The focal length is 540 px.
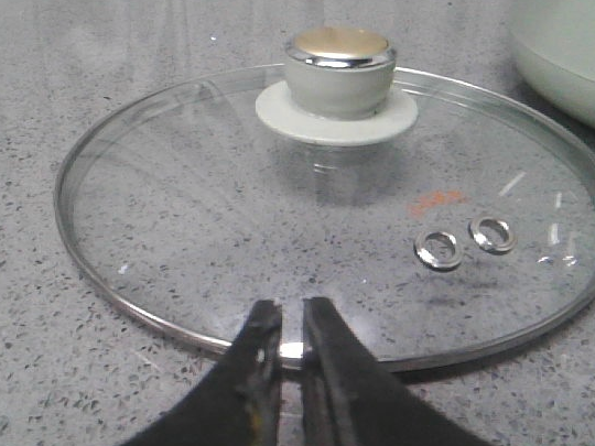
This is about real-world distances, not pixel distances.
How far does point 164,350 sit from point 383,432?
0.387 feet

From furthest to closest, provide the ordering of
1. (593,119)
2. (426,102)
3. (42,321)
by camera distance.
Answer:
(426,102) > (593,119) > (42,321)

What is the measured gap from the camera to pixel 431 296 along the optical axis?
19.1 centimetres

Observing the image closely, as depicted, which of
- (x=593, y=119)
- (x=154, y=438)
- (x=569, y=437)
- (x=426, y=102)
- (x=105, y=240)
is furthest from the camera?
(x=426, y=102)

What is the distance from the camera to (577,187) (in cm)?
25.0

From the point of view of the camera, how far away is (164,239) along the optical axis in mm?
215

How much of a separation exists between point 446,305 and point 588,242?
0.073 meters

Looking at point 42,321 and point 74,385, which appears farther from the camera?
point 42,321

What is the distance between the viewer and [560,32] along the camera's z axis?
0.862 feet

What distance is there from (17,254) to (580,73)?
25.7cm

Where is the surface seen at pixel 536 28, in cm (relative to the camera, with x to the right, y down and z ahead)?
(12.2, -10.0, 28.1)

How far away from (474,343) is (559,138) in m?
0.157

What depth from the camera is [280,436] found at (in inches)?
5.81

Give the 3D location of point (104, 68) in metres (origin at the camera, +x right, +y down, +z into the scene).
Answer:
(-0.132, -0.105, 0.369)

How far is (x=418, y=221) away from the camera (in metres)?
0.226

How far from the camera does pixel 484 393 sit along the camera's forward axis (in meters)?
0.160

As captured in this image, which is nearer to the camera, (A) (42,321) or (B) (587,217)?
(A) (42,321)

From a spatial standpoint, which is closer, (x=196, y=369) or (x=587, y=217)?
(x=196, y=369)

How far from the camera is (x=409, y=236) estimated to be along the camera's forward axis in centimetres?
21.9

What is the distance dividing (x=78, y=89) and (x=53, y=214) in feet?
0.458

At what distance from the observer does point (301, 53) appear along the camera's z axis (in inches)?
8.27

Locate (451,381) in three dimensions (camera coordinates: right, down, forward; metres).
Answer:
(0.045, 0.047, 0.163)
